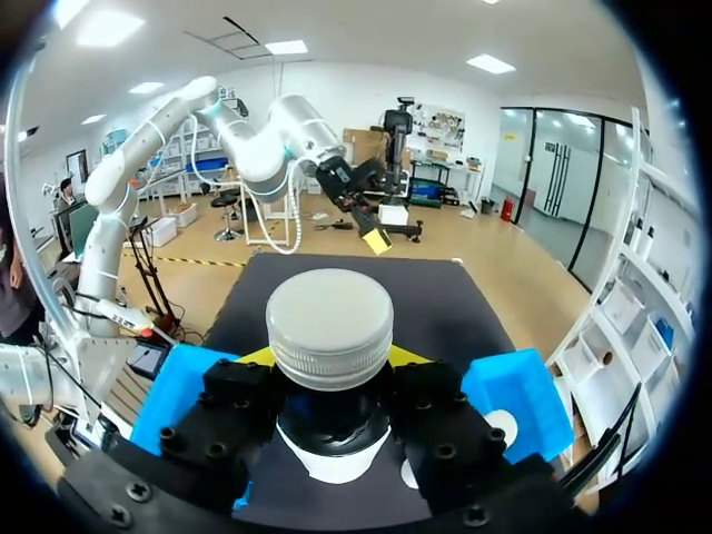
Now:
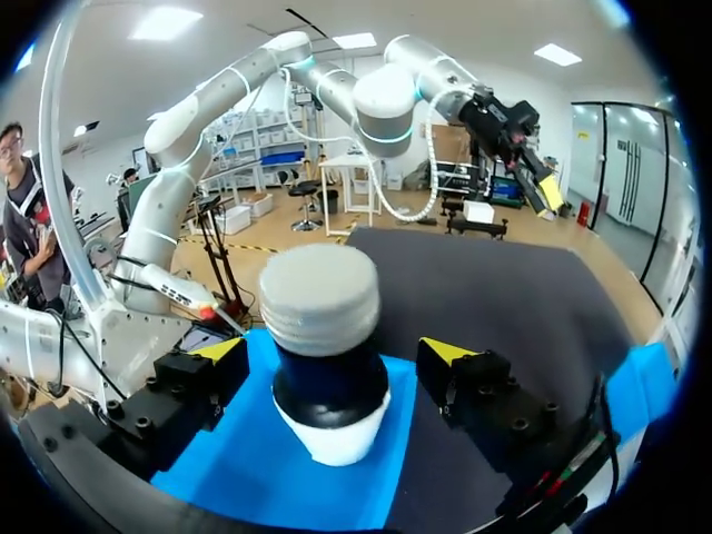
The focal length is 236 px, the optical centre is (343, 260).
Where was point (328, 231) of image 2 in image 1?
[248, 241]
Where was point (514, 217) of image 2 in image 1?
[431, 217]
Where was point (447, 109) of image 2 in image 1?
[306, 170]
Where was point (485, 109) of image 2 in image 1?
[333, 171]
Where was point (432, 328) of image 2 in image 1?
hidden
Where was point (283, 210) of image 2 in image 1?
[206, 219]
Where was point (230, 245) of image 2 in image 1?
[159, 258]
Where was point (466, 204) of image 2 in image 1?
[381, 207]
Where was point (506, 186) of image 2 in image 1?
[426, 187]
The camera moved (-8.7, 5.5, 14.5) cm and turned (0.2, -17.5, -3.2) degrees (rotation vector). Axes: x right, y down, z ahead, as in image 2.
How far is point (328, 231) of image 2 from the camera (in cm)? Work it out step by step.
In image 1: (248, 241)
Lens distortion: small
With the camera's turn undone = (248, 241) rotated by (-0.2, 17.5, 3.2) degrees = (326, 240)
Disparity in y = 240 - 231 = 9 px, too small to triangulate
Depth by eye: about 230.8 cm
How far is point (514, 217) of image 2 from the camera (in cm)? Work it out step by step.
In image 1: (431, 217)
Lens distortion: too large to triangulate
Depth by eye: about 260.4 cm
